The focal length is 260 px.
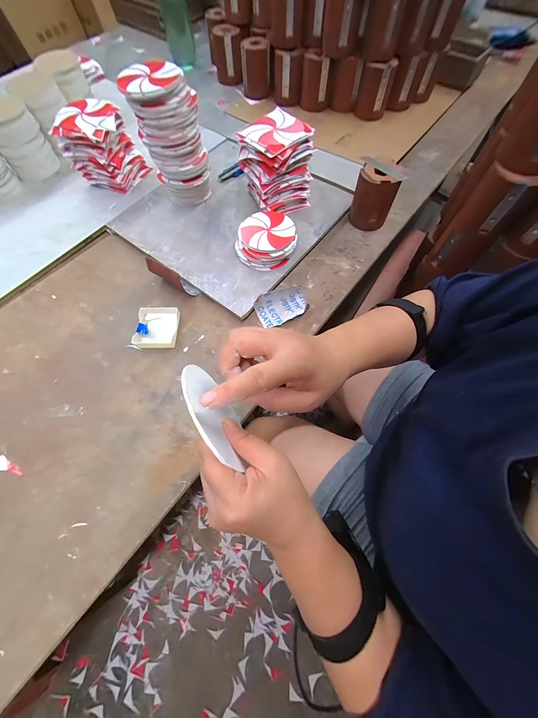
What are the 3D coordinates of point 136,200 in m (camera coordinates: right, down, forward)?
(-0.304, -0.365, 0.588)

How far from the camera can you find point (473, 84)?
2.424ft

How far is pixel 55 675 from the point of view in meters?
0.761

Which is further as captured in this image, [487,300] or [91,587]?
[91,587]

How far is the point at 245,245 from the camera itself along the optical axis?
0.478 meters

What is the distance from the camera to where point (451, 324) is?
264mm

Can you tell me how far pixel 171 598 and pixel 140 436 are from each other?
800 millimetres

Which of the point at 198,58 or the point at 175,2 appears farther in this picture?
the point at 198,58

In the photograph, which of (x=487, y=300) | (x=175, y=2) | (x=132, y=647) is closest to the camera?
(x=487, y=300)

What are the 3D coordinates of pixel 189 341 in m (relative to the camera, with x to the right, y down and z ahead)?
(-0.143, -0.031, 0.460)

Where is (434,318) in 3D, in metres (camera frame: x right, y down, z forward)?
(0.181, -0.044, 0.280)

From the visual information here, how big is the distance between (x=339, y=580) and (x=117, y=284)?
0.580m

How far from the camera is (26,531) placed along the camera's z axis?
344 millimetres

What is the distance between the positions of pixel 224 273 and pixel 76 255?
33.0cm

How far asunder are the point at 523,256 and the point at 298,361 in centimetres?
50.7

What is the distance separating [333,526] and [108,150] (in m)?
0.782

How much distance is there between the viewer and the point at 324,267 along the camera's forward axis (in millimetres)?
515

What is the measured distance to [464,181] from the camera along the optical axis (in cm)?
49.5

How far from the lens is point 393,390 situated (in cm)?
45.9

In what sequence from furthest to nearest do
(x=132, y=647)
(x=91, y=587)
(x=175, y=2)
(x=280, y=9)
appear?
(x=132, y=647), (x=175, y=2), (x=280, y=9), (x=91, y=587)

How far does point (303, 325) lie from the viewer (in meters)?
0.466

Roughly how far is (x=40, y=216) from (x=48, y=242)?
0.092 meters

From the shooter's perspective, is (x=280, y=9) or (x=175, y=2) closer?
(x=280, y=9)
